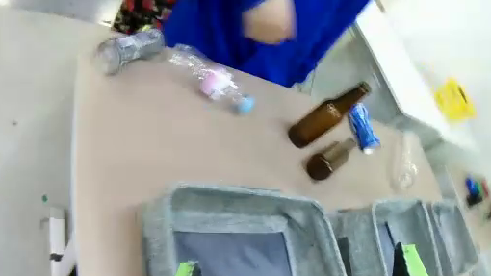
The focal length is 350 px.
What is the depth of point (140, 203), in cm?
42.3
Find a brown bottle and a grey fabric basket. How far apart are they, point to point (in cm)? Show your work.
Brown bottle: pixel (325, 116), depth ≈ 65.3 cm
Grey fabric basket: pixel (264, 247), depth ≈ 52.4 cm
Difference in the image plane ≈ 24.6 cm
Depth difference = 65.3 − 52.4 = 12.9 cm
Straight-line distance = √(difference in the image plane² + depth difference²) = √(24.6² + 12.9²) = 27.8 cm
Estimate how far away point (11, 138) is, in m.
1.06
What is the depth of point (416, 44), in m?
2.39
